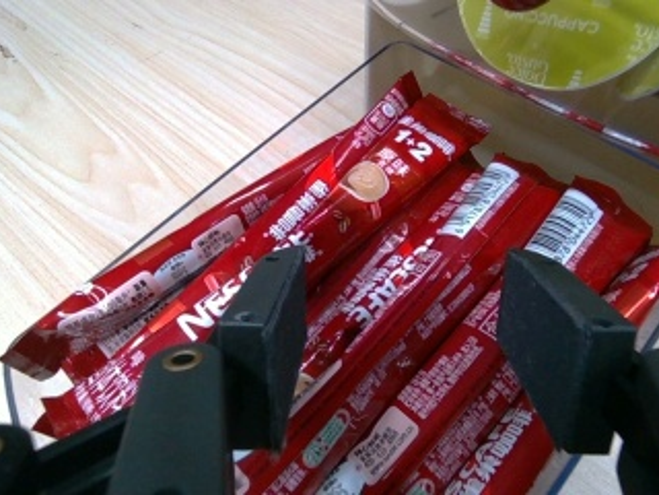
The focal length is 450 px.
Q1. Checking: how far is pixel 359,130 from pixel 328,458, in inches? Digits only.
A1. 3.9

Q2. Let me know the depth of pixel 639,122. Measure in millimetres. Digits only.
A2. 103

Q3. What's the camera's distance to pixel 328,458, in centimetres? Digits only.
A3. 9.6

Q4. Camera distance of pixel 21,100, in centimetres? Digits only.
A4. 28.8

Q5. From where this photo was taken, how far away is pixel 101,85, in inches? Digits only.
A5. 11.6

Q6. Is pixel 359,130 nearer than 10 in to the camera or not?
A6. Yep.

